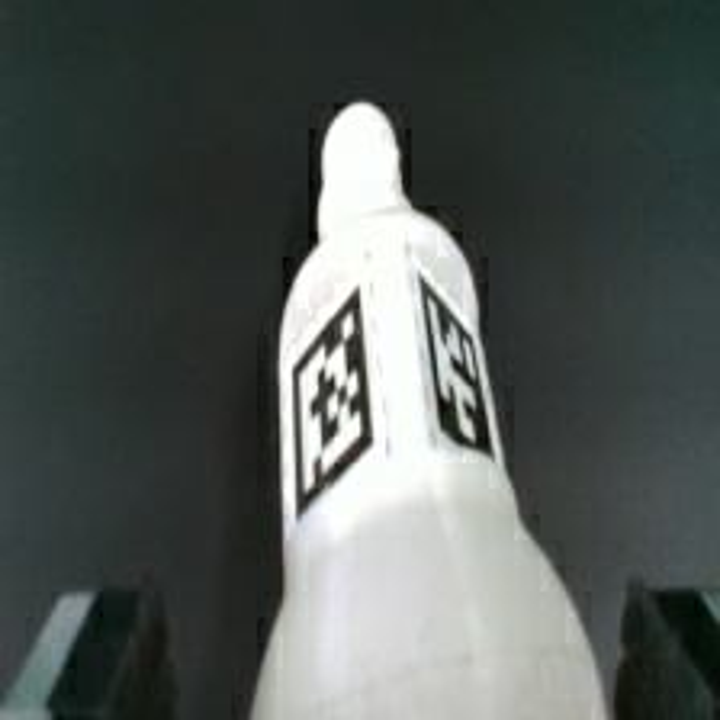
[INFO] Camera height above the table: 12.5 centimeters
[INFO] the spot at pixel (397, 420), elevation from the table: 4.6 centimeters
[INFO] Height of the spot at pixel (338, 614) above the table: 5.2 centimeters
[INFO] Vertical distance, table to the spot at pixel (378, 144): 2.9 centimeters
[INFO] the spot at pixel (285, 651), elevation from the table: 4.5 centimeters
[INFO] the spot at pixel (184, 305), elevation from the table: 0.0 centimeters
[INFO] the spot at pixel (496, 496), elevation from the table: 4.6 centimeters
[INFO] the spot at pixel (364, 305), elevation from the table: 4.2 centimeters
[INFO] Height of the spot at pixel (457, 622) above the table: 5.7 centimeters
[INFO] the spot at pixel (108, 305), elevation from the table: 0.0 centimeters
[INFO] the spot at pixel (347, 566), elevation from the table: 5.0 centimeters
